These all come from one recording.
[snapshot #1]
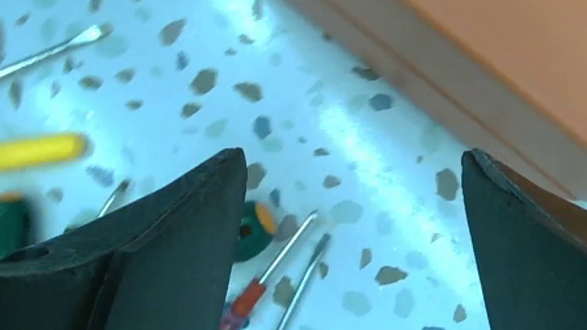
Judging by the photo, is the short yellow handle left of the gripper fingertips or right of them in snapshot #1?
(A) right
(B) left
(B)
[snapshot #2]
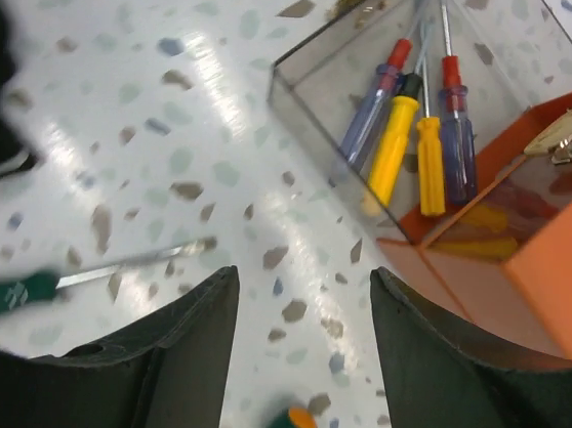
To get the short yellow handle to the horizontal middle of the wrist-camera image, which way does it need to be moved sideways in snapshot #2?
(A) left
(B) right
(A)
